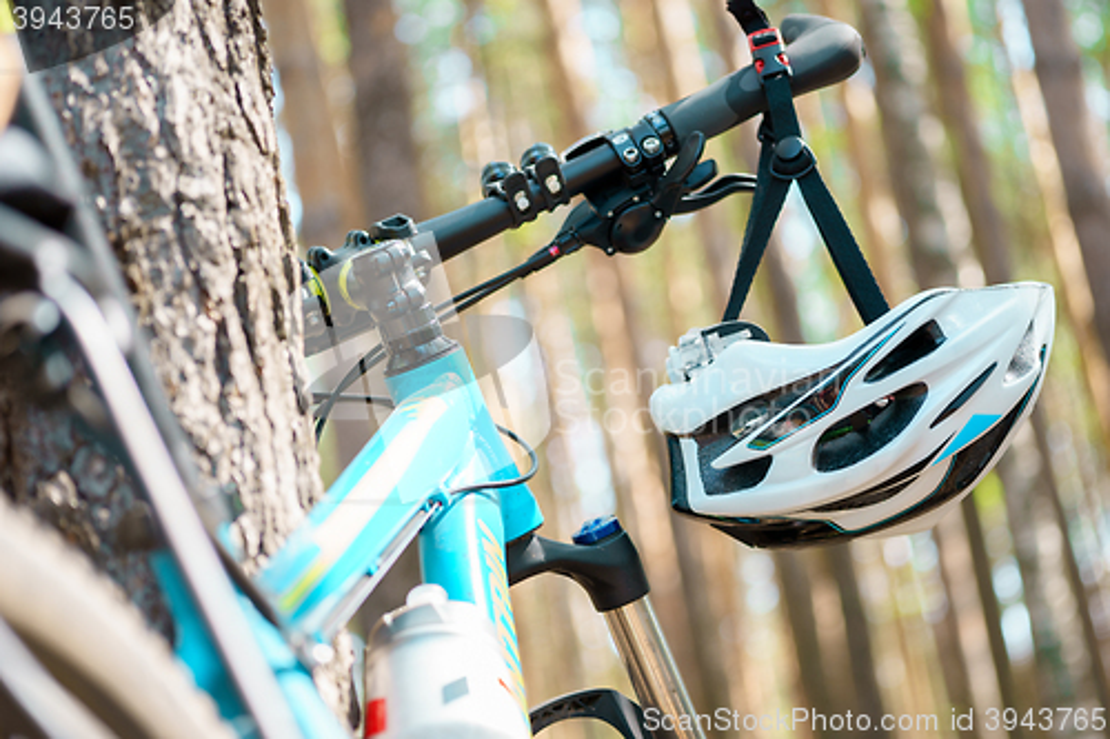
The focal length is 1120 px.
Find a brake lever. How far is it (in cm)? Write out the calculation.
Pixel: (715, 194)
Edge pixels: (675, 209), (753, 178)
Span in pixels = sqrt((753 - 675)^2 + (209 - 178)^2) = 84 px
True span ≈ 6.4 cm
Depth = focal length * true span / span in pixels = 1120 * 6.4 / 84 = 85.3 cm
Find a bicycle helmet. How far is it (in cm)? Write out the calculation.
Pixel: (851, 416)
Edge pixels: (673, 469), (1046, 358)
Span in pixels = sqrt((1046 - 673)^2 + (469 - 358)^2) = 389 px
True span ≈ 27.3 cm
Depth = focal length * true span / span in pixels = 1120 * 27.3 / 389 = 78.6 cm
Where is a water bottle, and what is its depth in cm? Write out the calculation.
Pixel: (438, 673)
Edge pixels: (378, 622), (520, 737)
Span in pixels = sqrt((520 - 378)^2 + (737 - 622)^2) = 183 px
True span ≈ 9.9 cm
Depth = focal length * true span / span in pixels = 1120 * 9.9 / 183 = 60.6 cm
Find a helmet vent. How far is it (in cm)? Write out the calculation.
Pixel: (866, 429)
Edge pixels: (813, 464), (926, 391)
Span in pixels = sqrt((926 - 813)^2 + (464 - 391)^2) = 135 px
True span ≈ 9.5 cm
Depth = focal length * true span / span in pixels = 1120 * 9.5 / 135 = 78.8 cm
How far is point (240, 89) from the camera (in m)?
0.694
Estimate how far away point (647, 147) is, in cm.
83.0
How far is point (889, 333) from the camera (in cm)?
77.2
